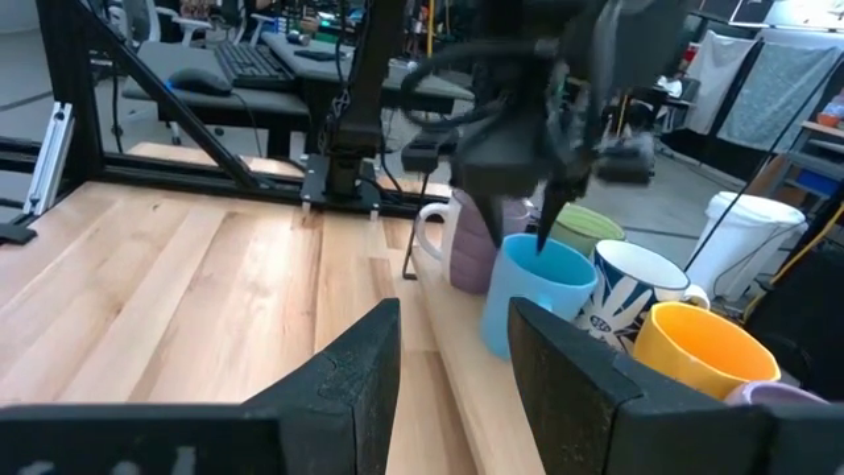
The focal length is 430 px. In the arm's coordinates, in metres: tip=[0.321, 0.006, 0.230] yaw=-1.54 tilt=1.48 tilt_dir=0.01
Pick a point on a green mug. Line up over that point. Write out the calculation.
Green mug: pixel (587, 230)
Spot straight below the gripper: below the picture
Offset right in the picture ~ 0.186 m
Offset up in the picture ~ 0.314 m
Picture right, in the arm's axes = (cos(yaw), sin(yaw)) = (cos(-1.54), sin(-1.54)) = (0.031, -1.000)
Picture up, in the arm's axes = (-sin(yaw), cos(yaw)) = (1.000, 0.031)
Move = offset right * picture right + offset up * picture up = 0.186 * (0.031, -1.000) + 0.314 * (1.000, 0.031) = (0.320, -0.176) m
New position = tip + move = (0.321, 0.006) + (0.320, -0.176) = (0.641, -0.170) m
Length of the move = sqrt(0.320**2 + (-0.176)**2) = 0.365 m
Lined up before the move (within 0.02 m)? 0.365 >= 0.02, so no
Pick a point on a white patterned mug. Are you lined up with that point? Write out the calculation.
White patterned mug: pixel (640, 310)
Spot straight below the gripper: below the picture
Offset right in the picture ~ 0.207 m
Offset up in the picture ~ 0.215 m
Picture right, in the arm's axes = (cos(yaw), sin(yaw)) = (cos(-1.54), sin(-1.54)) = (0.031, -1.000)
Picture up, in the arm's axes = (-sin(yaw), cos(yaw)) = (1.000, 0.031)
Move = offset right * picture right + offset up * picture up = 0.207 * (0.031, -1.000) + 0.215 * (1.000, 0.031) = (0.221, -0.200) m
New position = tip + move = (0.321, 0.006) + (0.221, -0.200) = (0.542, -0.194) m
Length of the move = sqrt(0.221**2 + (-0.200)**2) = 0.298 m
Lined up (within 0.02 m)? 0.298 >= 0.02, so no
